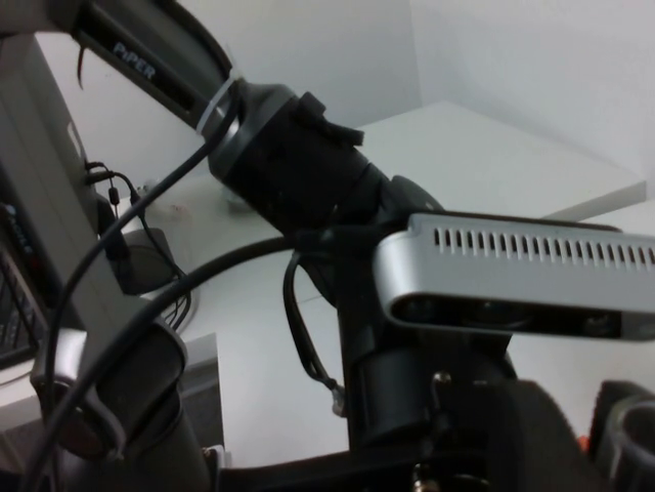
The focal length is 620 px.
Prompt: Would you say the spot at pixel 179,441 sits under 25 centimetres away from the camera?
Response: No.

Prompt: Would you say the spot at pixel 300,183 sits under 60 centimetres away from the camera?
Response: Yes.

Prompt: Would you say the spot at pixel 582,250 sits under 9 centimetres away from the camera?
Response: No.

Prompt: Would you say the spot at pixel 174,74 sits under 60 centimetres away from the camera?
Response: Yes.

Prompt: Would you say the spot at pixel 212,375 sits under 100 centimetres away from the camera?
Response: Yes.

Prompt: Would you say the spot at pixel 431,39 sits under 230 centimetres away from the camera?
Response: Yes.

